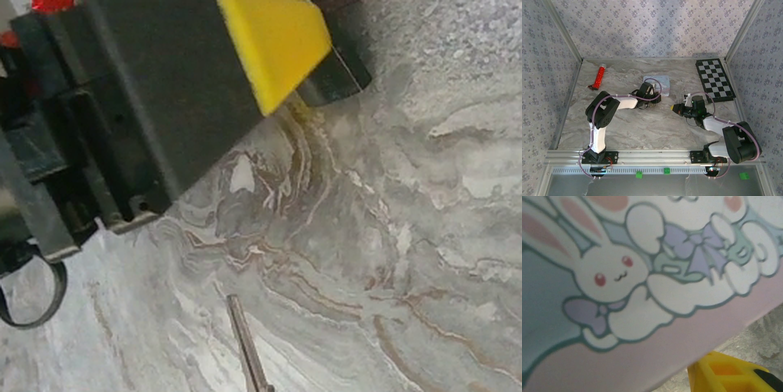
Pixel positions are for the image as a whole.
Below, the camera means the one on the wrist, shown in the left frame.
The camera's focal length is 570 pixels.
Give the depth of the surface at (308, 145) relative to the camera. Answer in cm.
22.1 cm
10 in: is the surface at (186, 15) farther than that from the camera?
no
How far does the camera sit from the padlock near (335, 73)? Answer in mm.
193 mm
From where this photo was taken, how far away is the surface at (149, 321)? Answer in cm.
33.1 cm
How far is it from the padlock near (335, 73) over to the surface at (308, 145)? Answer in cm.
3.7 cm
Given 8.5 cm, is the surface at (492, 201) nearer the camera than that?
no
